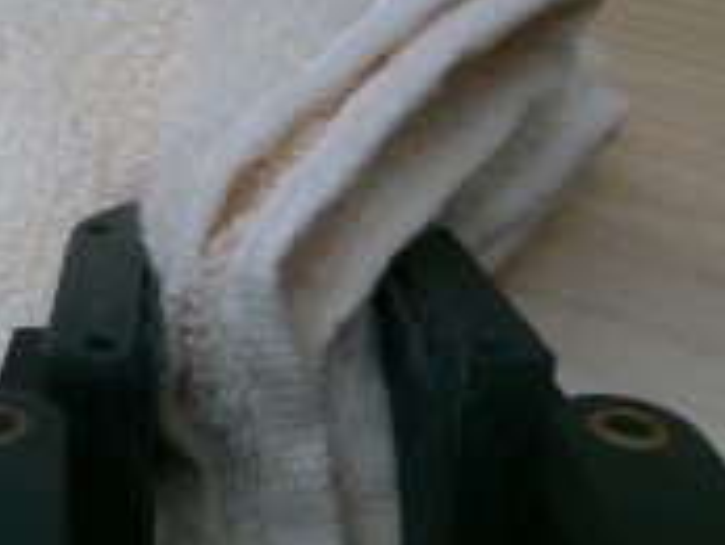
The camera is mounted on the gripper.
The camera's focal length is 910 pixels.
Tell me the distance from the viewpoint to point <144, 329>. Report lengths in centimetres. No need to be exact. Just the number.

8

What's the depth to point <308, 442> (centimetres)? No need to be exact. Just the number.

8

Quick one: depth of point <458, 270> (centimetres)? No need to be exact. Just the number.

9

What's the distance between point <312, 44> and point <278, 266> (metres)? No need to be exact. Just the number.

0.02

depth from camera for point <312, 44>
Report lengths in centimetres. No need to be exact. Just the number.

9

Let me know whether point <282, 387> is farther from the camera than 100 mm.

No

